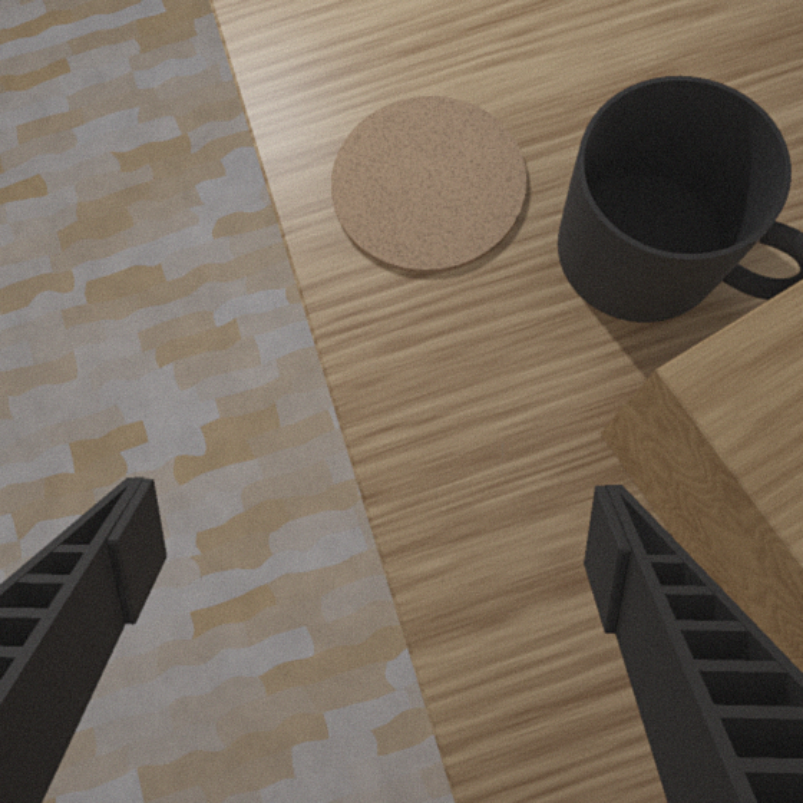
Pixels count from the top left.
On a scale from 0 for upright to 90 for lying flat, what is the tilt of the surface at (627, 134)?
around 1 degree

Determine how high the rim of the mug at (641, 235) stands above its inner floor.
around 6.7 centimeters

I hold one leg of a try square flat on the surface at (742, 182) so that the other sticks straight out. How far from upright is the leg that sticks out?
around 89 degrees

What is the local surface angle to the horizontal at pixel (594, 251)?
around 89 degrees

